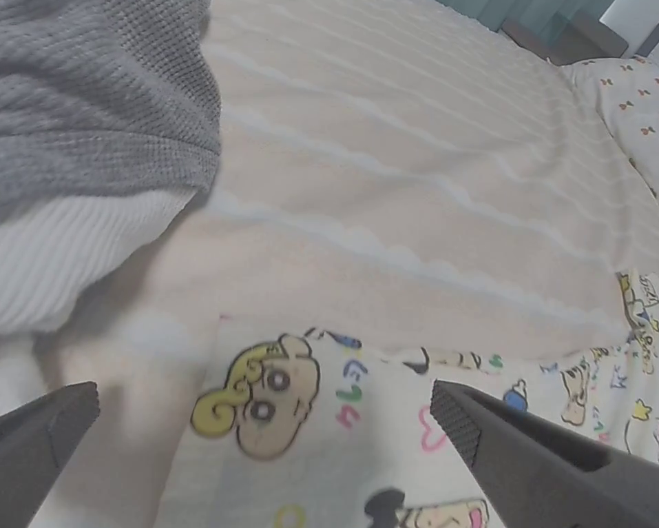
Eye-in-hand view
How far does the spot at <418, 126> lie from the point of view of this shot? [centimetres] Approximately 30.9 cm.
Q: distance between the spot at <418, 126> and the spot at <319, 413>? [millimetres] About 263 mm apart.
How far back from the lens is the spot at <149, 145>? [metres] Estimated at 0.114 m.
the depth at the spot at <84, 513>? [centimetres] The camera is 8.8 cm from the spot at <84, 513>.
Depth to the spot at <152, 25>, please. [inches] 4.3 in.
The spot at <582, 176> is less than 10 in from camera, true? no
